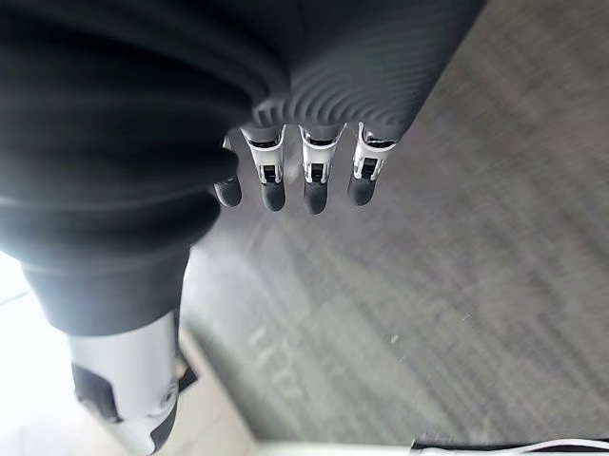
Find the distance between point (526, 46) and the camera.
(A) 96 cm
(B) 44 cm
(B) 44 cm
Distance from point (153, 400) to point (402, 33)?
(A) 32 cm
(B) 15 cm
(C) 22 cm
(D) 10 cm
(D) 10 cm
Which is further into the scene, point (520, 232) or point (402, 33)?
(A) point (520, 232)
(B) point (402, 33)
(A) point (520, 232)
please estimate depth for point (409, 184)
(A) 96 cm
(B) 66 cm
(B) 66 cm
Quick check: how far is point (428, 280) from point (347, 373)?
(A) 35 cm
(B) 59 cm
(B) 59 cm
